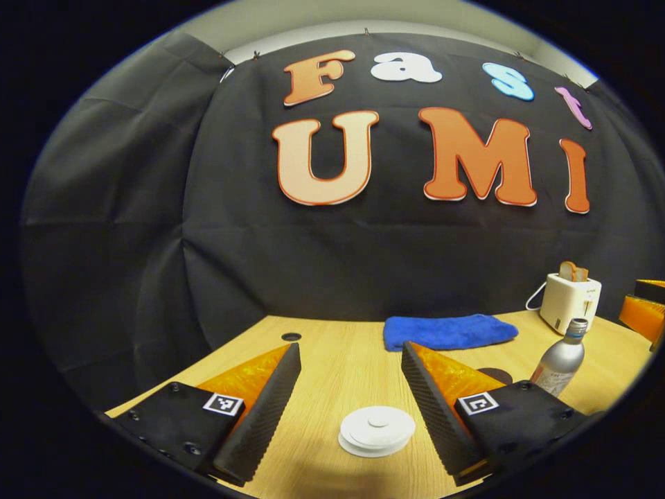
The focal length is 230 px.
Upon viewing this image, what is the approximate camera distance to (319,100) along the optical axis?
55.4 centimetres

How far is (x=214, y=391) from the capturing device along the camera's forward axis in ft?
0.242

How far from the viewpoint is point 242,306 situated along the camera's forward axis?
0.693 m

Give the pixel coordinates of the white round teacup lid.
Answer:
[377, 430]

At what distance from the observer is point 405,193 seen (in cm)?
53.7

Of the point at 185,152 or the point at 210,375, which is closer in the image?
the point at 210,375

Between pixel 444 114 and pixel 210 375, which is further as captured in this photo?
pixel 444 114

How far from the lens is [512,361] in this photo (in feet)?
0.965

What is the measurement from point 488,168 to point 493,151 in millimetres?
66

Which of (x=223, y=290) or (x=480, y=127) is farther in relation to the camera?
(x=223, y=290)

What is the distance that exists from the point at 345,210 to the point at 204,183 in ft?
1.597

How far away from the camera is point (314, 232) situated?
2.048 ft

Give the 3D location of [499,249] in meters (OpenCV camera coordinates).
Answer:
(0.467, -0.004, 0.493)

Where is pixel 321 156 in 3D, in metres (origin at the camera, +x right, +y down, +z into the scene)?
(-0.036, -0.302, 0.588)

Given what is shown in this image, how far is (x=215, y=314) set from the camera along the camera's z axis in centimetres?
67.3

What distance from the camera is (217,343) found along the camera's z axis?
2.232 ft

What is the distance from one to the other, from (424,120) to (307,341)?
74.8 centimetres

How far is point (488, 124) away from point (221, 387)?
771 mm

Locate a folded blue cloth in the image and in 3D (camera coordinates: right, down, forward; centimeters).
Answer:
(449,330), at (29.1, 23.2, 46.4)
